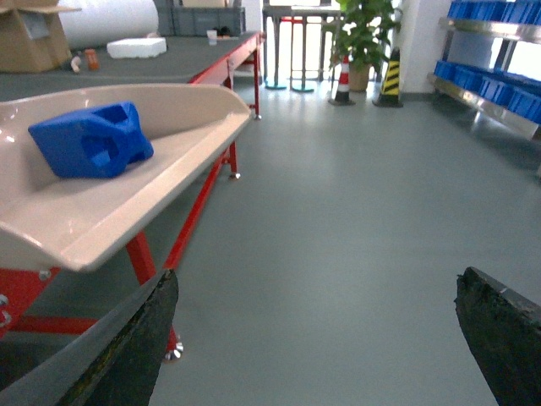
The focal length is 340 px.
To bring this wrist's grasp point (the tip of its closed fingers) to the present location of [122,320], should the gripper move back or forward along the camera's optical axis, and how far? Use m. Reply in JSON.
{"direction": "back", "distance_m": 0.025}

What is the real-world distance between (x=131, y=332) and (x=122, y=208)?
165mm

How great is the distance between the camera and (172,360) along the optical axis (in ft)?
4.016

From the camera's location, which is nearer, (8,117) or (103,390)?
(103,390)

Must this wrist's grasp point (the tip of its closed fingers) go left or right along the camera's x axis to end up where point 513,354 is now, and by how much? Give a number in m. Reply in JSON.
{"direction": "right", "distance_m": 0.044}

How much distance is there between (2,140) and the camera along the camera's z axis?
0.266m

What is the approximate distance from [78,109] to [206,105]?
0.377 ft

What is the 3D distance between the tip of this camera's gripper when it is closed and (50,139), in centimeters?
25.5

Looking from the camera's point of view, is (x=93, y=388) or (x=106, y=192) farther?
(x=106, y=192)

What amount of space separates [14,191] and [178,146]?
129 millimetres

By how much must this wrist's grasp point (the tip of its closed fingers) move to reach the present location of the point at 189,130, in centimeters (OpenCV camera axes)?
(-9.3, -9.9, 22.2)

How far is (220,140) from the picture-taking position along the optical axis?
0.283 metres

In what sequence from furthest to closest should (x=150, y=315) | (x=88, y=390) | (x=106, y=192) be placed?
1. (x=106, y=192)
2. (x=150, y=315)
3. (x=88, y=390)

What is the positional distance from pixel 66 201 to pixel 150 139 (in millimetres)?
106

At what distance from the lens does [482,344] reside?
8.5 centimetres

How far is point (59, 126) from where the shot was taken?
0.250m

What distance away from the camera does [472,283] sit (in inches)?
3.61

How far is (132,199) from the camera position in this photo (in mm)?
238

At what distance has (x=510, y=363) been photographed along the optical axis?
76 millimetres

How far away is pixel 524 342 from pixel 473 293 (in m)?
0.017

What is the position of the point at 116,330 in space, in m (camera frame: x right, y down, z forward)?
(-0.035, 0.026, 0.073)

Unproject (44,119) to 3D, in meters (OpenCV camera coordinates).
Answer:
(-0.202, -0.079, 0.290)

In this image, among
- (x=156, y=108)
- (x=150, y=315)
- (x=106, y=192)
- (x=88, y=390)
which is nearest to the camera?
(x=88, y=390)

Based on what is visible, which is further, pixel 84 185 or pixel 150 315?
pixel 84 185

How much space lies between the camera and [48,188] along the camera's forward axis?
26.8 cm

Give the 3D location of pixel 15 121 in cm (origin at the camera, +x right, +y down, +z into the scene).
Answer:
(-21.7, -7.4, 27.8)
